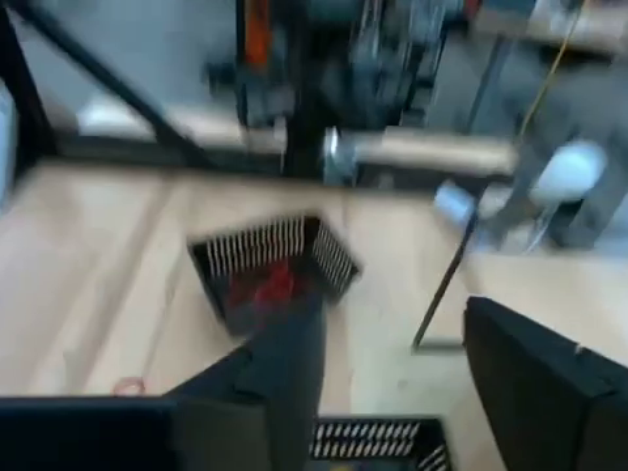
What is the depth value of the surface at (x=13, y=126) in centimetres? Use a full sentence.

The surface at (x=13, y=126) appears at a camera distance of 55.1 centimeters.

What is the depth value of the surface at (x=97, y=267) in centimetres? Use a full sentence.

The surface at (x=97, y=267) appears at a camera distance of 48.5 centimeters.

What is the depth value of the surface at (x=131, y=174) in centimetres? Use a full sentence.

The surface at (x=131, y=174) appears at a camera distance of 61.3 centimeters.

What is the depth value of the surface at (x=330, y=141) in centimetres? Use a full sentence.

The surface at (x=330, y=141) appears at a camera distance of 61.2 centimeters.

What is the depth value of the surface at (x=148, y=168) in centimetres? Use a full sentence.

The surface at (x=148, y=168) appears at a camera distance of 61.8 centimeters.

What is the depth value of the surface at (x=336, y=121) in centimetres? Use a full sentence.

The surface at (x=336, y=121) appears at a camera distance of 37.6 centimeters.

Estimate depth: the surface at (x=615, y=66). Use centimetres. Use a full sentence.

The range from the camera to the surface at (x=615, y=66) is 250.1 centimeters.

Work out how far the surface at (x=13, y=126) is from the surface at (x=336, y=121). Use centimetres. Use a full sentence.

The actual distance between the surface at (x=13, y=126) and the surface at (x=336, y=121) is close to 42.6 centimeters.

